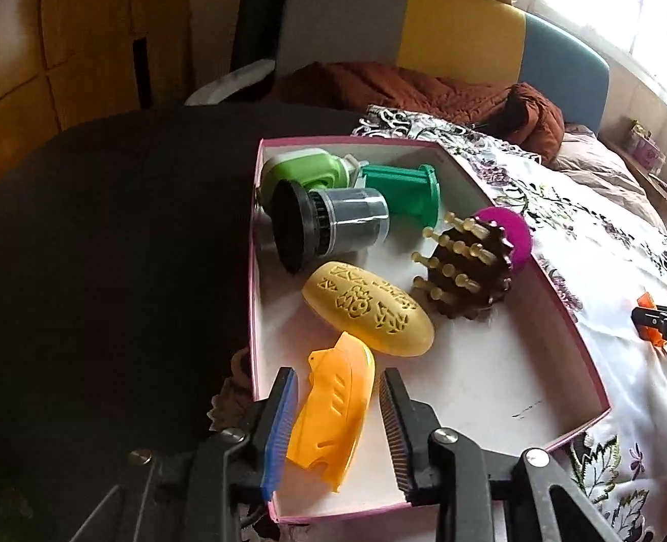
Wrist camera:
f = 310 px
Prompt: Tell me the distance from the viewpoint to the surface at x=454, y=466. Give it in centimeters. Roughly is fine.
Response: 6 centimeters.

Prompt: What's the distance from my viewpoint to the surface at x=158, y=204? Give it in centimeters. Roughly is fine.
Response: 25 centimeters.

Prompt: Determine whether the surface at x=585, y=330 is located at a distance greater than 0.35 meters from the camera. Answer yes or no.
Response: No.

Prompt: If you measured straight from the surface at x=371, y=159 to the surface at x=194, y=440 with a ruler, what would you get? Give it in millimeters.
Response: 290 millimeters.

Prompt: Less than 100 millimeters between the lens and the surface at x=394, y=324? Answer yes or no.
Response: No.

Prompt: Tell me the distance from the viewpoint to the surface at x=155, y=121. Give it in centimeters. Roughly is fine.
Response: 41 centimeters.

